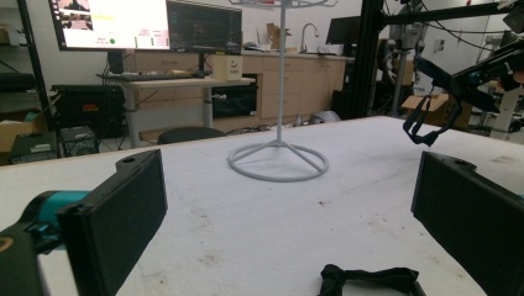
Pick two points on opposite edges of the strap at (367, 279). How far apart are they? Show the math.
Actual span: about 5.7 cm
Endpoints: (323, 279), (415, 279)
Span in the image = 415 - 323 = 92 px
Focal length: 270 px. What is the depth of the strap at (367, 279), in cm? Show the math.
Distance = focal length * actual span / span in the image = 270 * 5.7 / 92 = 16.7 cm
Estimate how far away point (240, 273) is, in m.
0.18
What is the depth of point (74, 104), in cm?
230.8
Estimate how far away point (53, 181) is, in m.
0.29
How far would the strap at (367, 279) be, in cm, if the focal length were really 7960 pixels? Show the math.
Distance = focal length * actual span / span in the image = 7960 * 5.7 / 92 = 493.2 cm
